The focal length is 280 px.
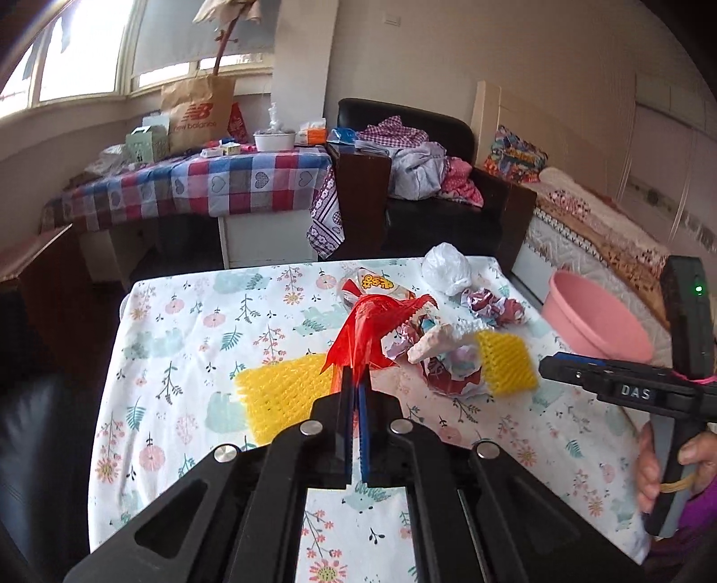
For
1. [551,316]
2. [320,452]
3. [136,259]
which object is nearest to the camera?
[320,452]

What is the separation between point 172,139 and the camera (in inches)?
33.61

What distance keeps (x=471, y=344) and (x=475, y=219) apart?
3.321 ft

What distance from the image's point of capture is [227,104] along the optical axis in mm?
921

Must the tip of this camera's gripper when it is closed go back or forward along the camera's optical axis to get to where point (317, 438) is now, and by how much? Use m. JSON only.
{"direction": "back", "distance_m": 0.055}

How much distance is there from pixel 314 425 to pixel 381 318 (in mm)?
73

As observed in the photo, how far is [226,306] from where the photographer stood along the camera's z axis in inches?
10.70

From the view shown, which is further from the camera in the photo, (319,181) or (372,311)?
(319,181)

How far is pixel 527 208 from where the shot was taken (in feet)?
3.39

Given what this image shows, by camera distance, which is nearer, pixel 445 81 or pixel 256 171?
pixel 256 171

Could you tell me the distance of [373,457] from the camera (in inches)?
2.86

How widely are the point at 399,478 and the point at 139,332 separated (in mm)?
280

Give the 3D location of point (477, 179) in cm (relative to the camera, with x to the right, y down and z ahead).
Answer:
(59.6, -61.4, 116.5)

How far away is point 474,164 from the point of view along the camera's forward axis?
142.1cm

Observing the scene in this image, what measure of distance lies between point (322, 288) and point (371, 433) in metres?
0.24

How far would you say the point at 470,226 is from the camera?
104.0 cm

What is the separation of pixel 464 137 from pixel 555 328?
4.797 feet

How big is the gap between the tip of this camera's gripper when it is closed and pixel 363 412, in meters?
0.04

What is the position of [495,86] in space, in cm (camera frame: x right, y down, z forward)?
(86.5, -135.5, 114.5)

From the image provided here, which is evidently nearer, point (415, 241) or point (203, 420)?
point (203, 420)

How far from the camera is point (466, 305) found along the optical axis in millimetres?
323

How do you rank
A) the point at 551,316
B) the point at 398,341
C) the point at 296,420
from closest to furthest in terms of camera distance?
1. the point at 296,420
2. the point at 398,341
3. the point at 551,316

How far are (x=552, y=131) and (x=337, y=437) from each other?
2306mm

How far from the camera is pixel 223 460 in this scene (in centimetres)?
6.2

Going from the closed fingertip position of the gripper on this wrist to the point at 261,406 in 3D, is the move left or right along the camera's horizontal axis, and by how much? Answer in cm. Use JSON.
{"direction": "left", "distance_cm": 6.4}

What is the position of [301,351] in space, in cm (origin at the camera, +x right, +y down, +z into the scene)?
(-4.9, 4.2, 24.1)

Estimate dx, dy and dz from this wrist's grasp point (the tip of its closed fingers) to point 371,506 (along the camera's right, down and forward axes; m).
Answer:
(0.010, 0.095, 0.012)
